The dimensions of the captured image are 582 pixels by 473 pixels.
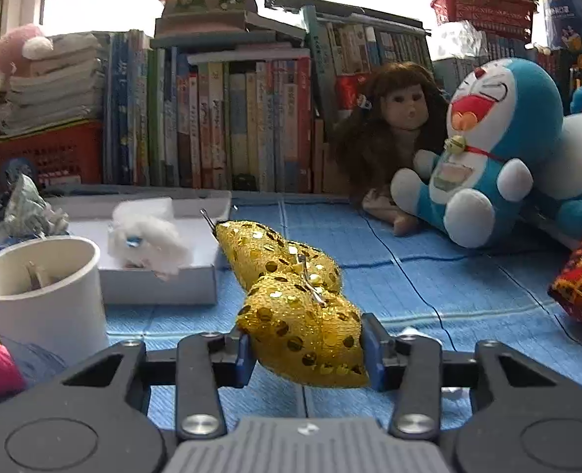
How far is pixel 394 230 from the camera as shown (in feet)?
1.487

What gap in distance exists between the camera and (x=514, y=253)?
372mm

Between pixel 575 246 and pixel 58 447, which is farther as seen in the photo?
pixel 575 246

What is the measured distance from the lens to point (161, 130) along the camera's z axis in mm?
590

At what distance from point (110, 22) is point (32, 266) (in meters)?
0.806

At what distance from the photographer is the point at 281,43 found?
55.7 centimetres

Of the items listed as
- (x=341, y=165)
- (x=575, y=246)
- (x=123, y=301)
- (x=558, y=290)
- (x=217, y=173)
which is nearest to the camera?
(x=558, y=290)

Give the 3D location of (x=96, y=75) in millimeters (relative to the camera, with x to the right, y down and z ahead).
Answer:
(-325, -263, 504)

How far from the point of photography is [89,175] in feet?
1.848

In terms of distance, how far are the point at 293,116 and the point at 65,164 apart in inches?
16.33

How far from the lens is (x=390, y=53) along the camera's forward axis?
59.6 cm

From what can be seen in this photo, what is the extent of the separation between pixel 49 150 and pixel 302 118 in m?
0.459

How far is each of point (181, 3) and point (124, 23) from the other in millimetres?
233

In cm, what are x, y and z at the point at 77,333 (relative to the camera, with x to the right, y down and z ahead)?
(-10.4, 4.7, 15.3)

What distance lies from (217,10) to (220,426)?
69.4 cm

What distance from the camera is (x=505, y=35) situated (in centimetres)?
55.6

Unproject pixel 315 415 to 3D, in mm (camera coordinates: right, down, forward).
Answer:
(13, 98, 184)

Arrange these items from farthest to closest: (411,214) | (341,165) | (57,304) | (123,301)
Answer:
(341,165) > (411,214) > (123,301) > (57,304)

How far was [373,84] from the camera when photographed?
490 millimetres

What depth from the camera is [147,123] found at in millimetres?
579

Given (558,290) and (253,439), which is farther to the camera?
(558,290)

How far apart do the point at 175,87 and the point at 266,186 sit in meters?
0.239
